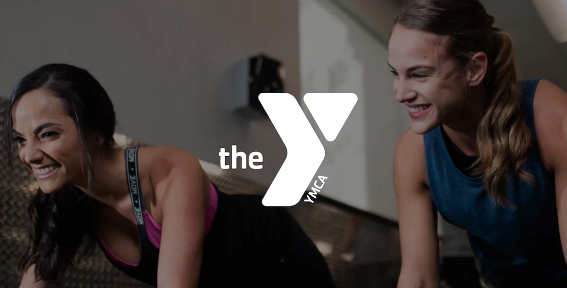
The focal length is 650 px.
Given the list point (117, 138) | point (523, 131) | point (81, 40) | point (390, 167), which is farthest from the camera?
point (390, 167)

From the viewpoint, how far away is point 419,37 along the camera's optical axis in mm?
878

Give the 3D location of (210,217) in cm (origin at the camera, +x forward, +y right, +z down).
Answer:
(125, -14, 14)

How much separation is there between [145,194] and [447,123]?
0.49m

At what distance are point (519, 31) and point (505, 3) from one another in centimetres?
52

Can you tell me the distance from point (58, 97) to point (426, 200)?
1.95 ft

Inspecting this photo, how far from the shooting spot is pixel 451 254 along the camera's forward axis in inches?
124

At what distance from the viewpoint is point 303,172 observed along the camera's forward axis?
5.57 feet

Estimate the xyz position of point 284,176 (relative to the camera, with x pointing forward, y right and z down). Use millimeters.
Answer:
(1701, 2, 86)

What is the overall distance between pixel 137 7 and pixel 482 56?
1.81 m

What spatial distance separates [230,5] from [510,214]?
6.92 ft

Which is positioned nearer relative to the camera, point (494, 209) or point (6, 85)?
point (494, 209)

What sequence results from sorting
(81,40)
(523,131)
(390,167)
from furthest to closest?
(390,167), (81,40), (523,131)

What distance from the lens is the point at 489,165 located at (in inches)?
35.9

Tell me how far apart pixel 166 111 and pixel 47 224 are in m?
1.38

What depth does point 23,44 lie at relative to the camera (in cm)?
202

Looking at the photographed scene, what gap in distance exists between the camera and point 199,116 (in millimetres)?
2660

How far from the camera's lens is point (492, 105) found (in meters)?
0.90

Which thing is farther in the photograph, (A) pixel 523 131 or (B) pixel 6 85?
(B) pixel 6 85

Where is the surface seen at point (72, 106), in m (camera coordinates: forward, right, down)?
(1.01, -0.33, -0.06)

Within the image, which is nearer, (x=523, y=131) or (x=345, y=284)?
(x=523, y=131)

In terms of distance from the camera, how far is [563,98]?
0.91m

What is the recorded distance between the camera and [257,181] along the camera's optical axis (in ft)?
7.13
